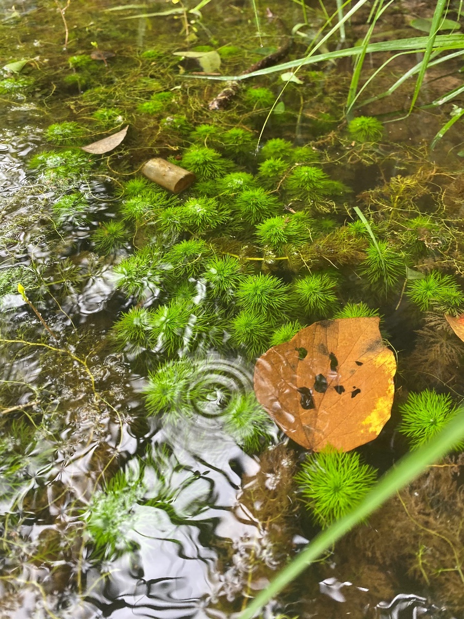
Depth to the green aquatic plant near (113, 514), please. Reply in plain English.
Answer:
Estimated at 303 mm.
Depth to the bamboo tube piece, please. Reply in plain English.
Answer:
Estimated at 462 mm.
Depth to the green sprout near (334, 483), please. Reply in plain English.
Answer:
Estimated at 302 mm.
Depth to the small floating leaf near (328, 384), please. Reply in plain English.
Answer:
Estimated at 327 mm.
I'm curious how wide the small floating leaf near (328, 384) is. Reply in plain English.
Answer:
Something like 80 mm.
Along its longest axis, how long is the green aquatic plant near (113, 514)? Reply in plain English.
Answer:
I'd say 46 mm.
